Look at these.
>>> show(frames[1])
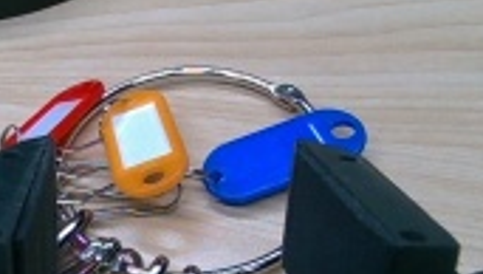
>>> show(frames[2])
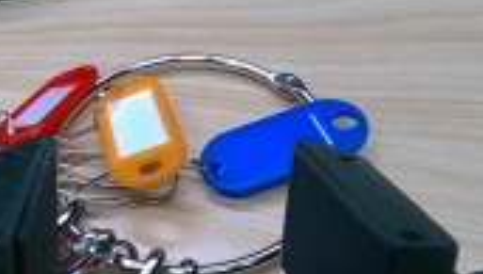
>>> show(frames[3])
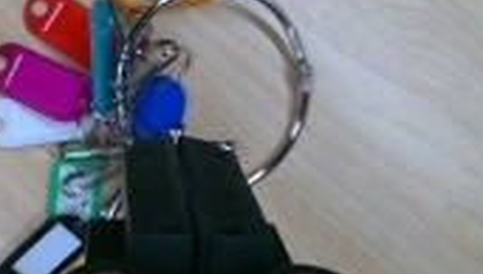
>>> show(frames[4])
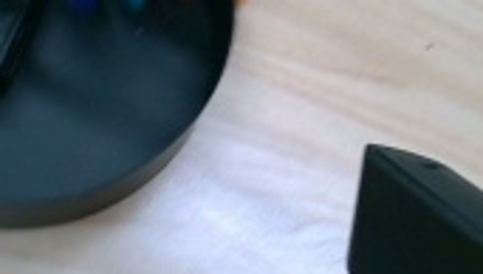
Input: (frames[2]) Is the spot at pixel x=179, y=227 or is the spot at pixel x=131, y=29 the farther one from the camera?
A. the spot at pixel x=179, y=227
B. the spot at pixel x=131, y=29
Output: B
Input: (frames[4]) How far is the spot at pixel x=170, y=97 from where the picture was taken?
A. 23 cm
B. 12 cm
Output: A
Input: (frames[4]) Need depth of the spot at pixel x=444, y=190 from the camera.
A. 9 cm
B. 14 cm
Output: A
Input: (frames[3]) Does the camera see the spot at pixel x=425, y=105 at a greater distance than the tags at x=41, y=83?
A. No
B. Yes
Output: B
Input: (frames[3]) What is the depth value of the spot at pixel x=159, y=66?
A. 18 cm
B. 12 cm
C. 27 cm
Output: C
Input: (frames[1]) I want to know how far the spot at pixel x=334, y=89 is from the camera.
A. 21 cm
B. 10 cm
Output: A
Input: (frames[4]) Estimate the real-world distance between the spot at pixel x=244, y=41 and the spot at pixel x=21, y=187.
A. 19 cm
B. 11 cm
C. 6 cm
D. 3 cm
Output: B
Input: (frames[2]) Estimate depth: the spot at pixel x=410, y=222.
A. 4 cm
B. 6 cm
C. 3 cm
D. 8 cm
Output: D
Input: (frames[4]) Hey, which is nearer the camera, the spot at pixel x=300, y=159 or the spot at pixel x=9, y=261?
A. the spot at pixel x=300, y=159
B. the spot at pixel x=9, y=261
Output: B
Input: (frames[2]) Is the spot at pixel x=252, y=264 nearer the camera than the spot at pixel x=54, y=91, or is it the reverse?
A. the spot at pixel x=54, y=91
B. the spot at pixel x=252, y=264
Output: B
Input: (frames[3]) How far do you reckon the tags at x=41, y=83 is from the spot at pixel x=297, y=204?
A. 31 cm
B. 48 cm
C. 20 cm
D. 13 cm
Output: D
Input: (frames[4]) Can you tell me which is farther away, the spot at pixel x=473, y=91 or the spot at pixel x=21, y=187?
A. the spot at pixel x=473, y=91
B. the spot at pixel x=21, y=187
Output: A
